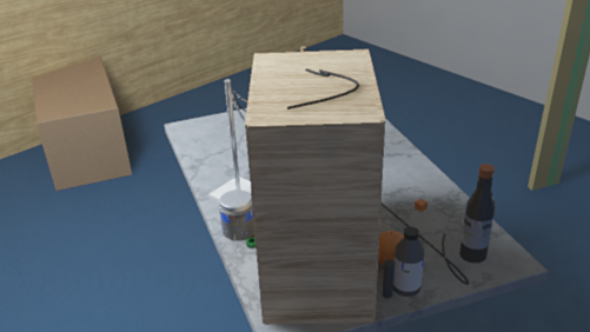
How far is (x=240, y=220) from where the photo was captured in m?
1.511

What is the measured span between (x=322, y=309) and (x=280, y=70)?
0.473m

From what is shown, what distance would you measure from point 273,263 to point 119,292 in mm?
1630

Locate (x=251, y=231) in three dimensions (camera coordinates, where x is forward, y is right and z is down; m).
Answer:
(1.545, -0.103, 0.155)

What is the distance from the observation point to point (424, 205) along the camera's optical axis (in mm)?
1617

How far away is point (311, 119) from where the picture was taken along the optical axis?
1084mm

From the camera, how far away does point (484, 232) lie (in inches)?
55.33

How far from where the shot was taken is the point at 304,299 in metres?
1.271

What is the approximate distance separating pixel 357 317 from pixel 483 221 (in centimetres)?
34.4

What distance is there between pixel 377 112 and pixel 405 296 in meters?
0.459

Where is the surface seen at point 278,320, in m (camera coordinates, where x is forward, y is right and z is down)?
(1.301, -0.033, 0.312)

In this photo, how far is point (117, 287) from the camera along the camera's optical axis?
105.82 inches

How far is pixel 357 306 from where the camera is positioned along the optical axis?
1281 mm

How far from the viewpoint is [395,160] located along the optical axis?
183.5 cm

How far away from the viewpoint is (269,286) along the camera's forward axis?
1.253 m

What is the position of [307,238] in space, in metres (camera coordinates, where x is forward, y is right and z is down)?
(1.192, 0.024, 0.133)
